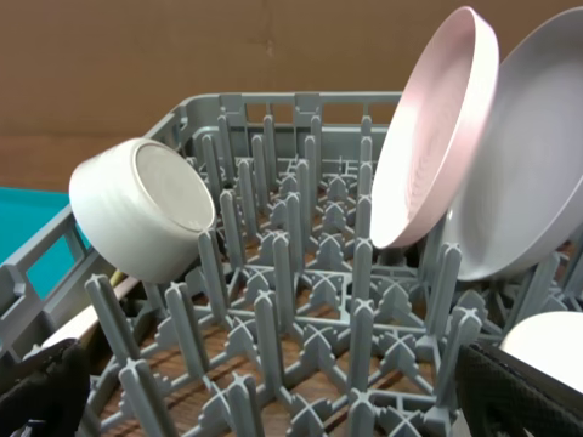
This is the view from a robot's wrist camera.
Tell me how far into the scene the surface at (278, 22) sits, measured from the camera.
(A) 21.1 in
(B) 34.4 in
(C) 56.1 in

(A)

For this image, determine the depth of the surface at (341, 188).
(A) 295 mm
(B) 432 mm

(B)

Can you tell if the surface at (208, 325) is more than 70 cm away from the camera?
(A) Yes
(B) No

(B)

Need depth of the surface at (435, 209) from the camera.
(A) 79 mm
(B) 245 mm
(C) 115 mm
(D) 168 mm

(B)

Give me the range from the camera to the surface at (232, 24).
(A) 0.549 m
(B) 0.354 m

(A)

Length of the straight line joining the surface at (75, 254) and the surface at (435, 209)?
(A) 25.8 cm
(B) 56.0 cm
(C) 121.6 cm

(A)

